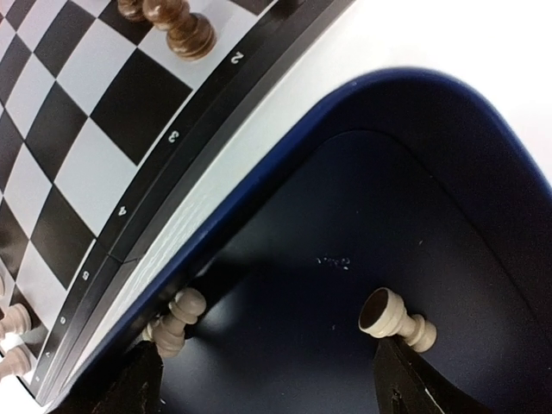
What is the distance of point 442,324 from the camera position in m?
0.092

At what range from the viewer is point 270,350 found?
10.3cm

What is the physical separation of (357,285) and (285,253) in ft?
0.091

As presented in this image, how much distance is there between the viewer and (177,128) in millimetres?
89

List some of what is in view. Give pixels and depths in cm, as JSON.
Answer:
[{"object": "board", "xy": [78, 129], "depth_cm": 9.5}]

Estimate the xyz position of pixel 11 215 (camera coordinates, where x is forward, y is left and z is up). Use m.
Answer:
(0.106, 0.125, -0.004)

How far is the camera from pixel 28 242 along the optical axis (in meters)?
0.105

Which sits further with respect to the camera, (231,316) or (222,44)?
(231,316)

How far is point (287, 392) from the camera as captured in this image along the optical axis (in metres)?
0.104

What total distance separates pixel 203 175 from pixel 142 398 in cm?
7.9

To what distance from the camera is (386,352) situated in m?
0.084

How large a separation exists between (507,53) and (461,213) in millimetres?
71

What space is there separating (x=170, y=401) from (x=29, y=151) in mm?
132

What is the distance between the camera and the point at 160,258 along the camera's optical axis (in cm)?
10.6

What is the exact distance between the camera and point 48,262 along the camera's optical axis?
0.103 m

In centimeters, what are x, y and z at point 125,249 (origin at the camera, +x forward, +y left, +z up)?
(9.6, 5.1, -1.5)

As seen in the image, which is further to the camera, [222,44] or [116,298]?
[116,298]
